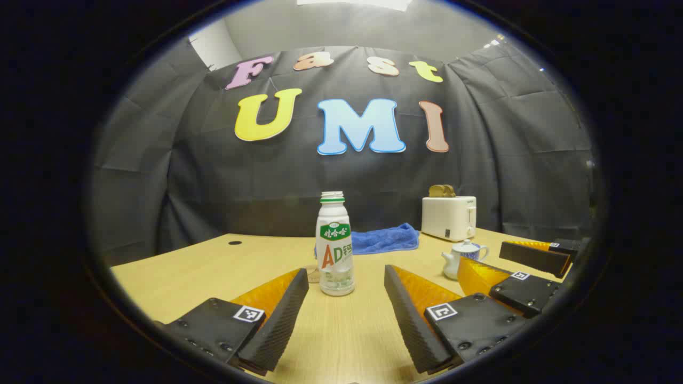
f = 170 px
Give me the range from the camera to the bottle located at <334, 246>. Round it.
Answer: 25 centimetres
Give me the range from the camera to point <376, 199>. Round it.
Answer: 71 centimetres
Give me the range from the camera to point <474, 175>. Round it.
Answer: 73 centimetres
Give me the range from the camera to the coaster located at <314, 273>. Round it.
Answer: 36 centimetres
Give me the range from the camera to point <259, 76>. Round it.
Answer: 66 centimetres
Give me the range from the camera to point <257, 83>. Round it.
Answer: 66 centimetres
